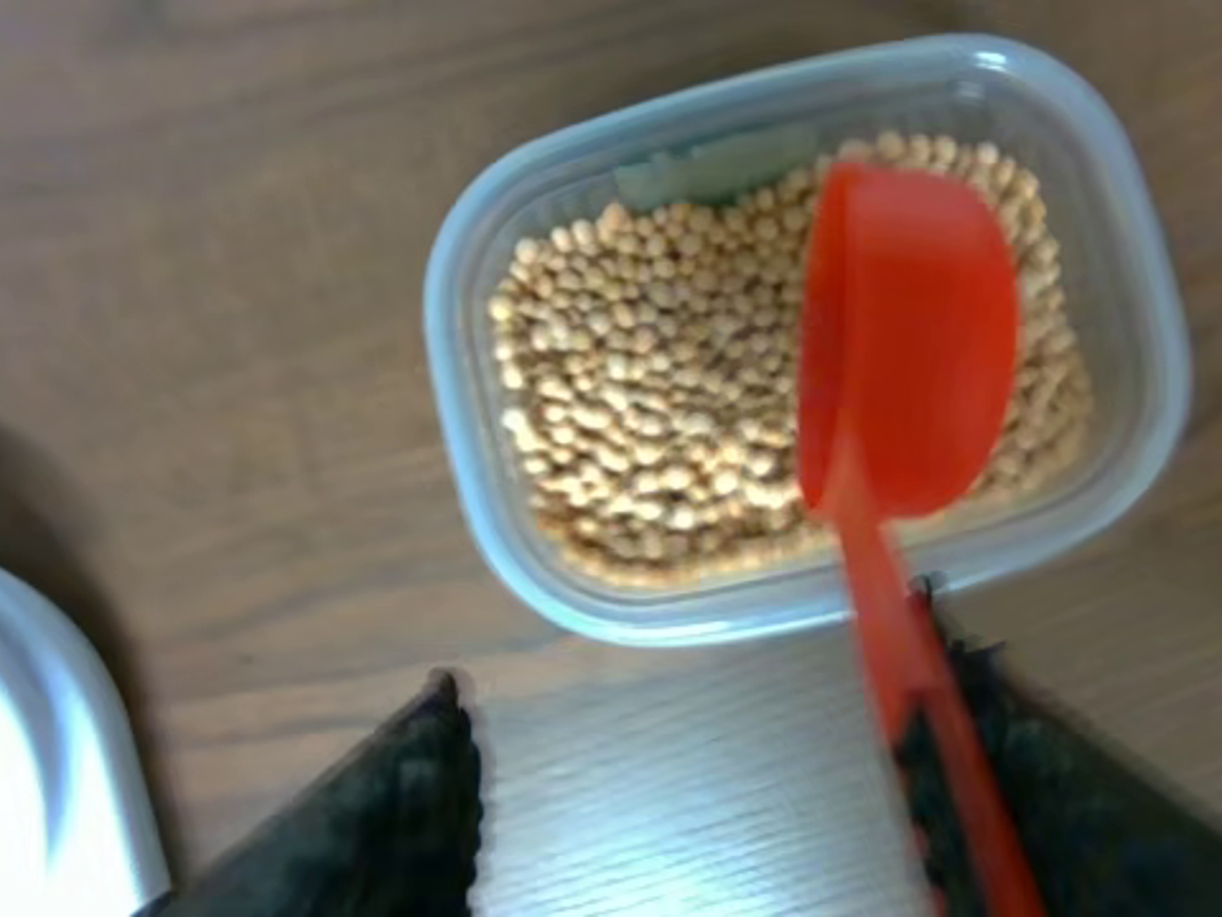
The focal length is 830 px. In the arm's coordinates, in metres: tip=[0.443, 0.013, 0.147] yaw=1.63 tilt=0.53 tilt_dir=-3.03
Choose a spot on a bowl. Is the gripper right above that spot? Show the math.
Bowl: pixel (696, 143)
Spot straight below the gripper: (706, 659)
Error right in the image ~ -0.002 m
Error up in the image ~ 0.114 m
Image right, in the arm's axes = (cos(yaw), sin(yaw)) = (cos(1.63), sin(1.63)) = (-0.059, 0.998)
Image up, in the arm's axes = (-sin(yaw), cos(yaw)) = (-0.998, -0.059)
Move = error right * image right + error up * image up = -0.002 * (-0.059, 0.998) + 0.114 * (-0.998, -0.059) = (-0.114, -0.009) m
Goal = tip + move = (0.443, 0.013) + (-0.114, -0.009) = (0.329, 0.004) m
Length of the move = sqrt((-0.114)**2 + (-0.009)**2) = 0.114 m
Lined up (within 0.02 m)? 0.114 >= 0.02, so no
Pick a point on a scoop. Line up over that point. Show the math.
Scoop: pixel (912, 278)
Spot straight below the gripper: (706, 659)
Error right in the image ~ 0.038 m
Error up in the image ~ 0.073 m
Image right, in the arm's axes = (cos(yaw), sin(yaw)) = (cos(1.63), sin(1.63)) = (-0.059, 0.998)
Image up, in the arm's axes = (-sin(yaw), cos(yaw)) = (-0.998, -0.059)
Move = error right * image right + error up * image up = 0.038 * (-0.059, 0.998) + 0.073 * (-0.998, -0.059) = (-0.075, 0.034) m
Goal = tip + move = (0.443, 0.013) + (-0.075, 0.034) = (0.368, 0.047) m
Length of the move = sqrt((-0.075)**2 + 0.034**2) = 0.082 m
Lined up before the move (within 0.02 m)? 0.082 >= 0.02, so no
